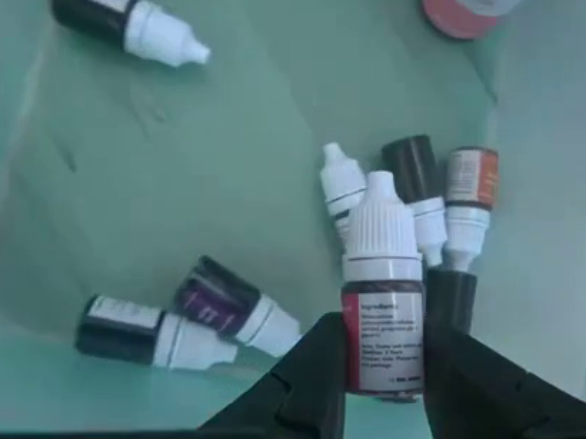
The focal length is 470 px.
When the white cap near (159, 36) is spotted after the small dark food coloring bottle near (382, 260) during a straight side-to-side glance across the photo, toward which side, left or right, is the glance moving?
left

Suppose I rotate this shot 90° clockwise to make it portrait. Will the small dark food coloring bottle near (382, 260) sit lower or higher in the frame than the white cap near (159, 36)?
lower

